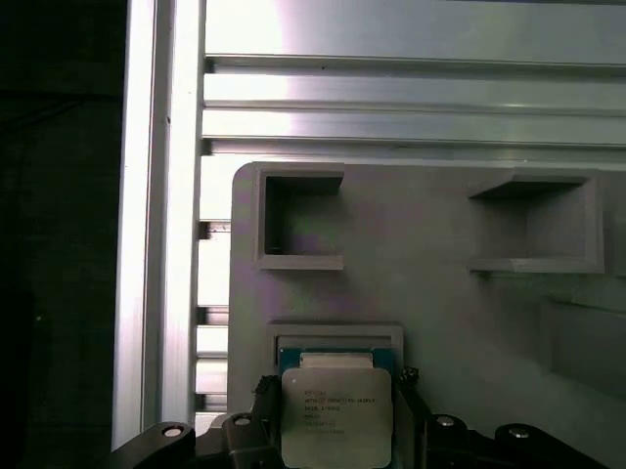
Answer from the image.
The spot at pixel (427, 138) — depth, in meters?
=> 0.186 m
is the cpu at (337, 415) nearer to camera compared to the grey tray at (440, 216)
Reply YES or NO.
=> YES
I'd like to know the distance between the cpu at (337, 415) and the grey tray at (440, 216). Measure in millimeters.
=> 97 mm
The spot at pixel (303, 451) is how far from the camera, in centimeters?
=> 14.6 cm
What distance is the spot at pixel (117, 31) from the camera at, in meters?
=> 1.033 m
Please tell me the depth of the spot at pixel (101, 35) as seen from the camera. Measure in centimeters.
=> 103.5 cm
